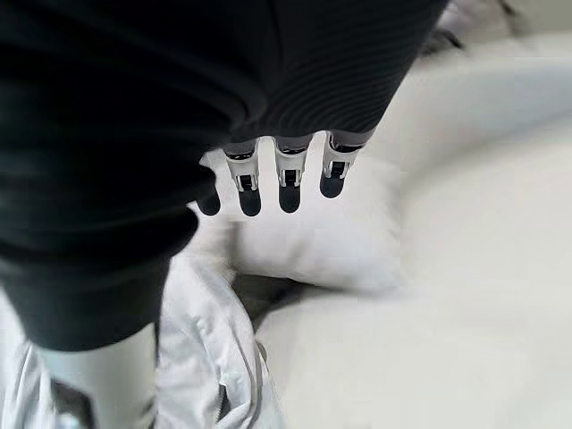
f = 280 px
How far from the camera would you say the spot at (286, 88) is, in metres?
about 0.071 metres

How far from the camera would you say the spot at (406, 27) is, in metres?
about 0.061 metres

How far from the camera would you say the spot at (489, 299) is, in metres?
about 0.354 metres

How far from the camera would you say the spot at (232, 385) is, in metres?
about 0.361 metres

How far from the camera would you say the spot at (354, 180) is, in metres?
about 0.521 metres

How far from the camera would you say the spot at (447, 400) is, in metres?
about 0.283 metres

